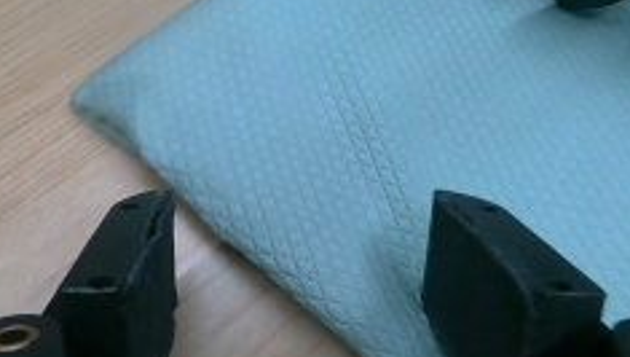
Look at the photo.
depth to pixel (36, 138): 12.2 cm
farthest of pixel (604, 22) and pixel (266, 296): pixel (604, 22)
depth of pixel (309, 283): 10.7 cm
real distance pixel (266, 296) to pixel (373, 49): 6.6 cm
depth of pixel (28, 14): 14.1 cm
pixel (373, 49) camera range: 14.2 cm
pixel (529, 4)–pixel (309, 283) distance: 9.7 cm
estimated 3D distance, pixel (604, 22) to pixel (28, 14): 14.4 cm
